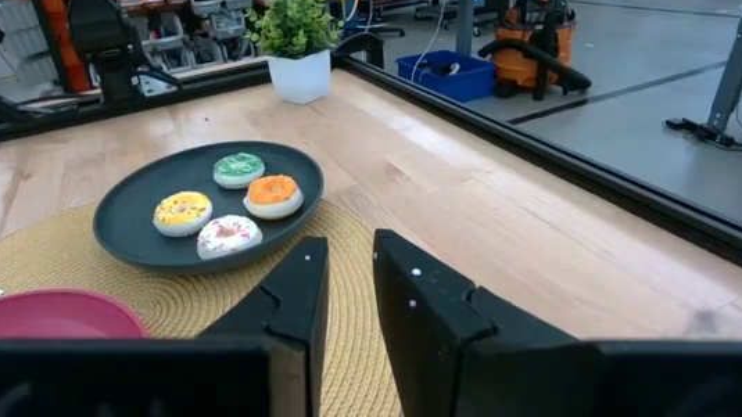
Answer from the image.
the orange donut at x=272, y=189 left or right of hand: Left
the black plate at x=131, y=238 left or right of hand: Left
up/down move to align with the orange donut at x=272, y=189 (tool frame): Down by 9.4 centimeters
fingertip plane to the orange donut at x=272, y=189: 25.7 centimeters
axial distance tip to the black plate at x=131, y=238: 22.5 centimeters
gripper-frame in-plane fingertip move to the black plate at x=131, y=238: Left by 15.4 centimeters, down by 12.5 centimeters
